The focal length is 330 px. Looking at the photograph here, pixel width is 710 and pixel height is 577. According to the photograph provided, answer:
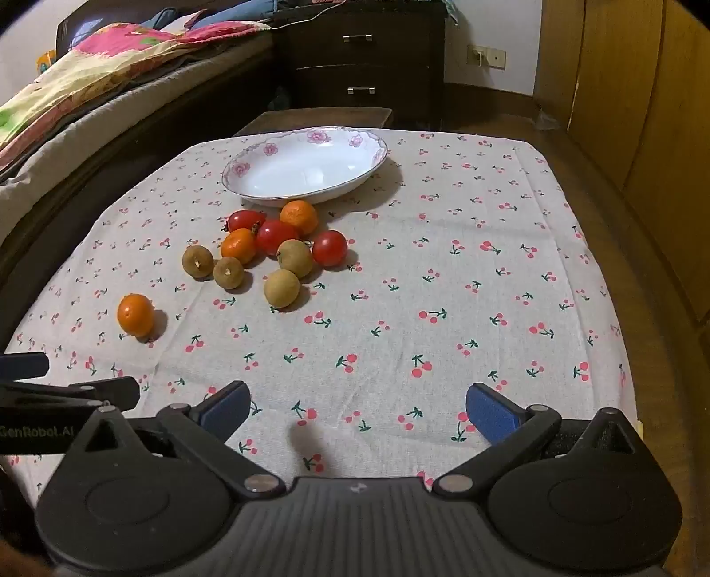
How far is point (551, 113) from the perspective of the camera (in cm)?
96.3

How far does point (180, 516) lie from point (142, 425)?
0.149ft

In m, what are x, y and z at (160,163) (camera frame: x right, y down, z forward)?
(-0.372, -0.274, 0.500)

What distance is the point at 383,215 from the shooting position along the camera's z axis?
297 mm

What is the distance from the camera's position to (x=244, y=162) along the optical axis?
360 millimetres

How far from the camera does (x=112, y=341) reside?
0.754ft

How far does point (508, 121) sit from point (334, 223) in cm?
131.2

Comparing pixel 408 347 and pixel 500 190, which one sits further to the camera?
pixel 500 190

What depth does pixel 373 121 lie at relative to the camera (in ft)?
1.654

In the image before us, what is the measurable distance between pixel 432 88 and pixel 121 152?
0.949 metres

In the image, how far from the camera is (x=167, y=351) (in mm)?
222

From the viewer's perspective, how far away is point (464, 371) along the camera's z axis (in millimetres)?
198

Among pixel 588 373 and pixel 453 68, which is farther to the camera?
pixel 453 68

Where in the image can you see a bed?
[89,80]

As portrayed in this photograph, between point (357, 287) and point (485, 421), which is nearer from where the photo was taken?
point (485, 421)

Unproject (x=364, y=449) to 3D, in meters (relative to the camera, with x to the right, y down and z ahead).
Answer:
(0.004, 0.078, 0.172)

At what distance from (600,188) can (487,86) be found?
788 mm

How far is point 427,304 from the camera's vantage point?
23.5cm
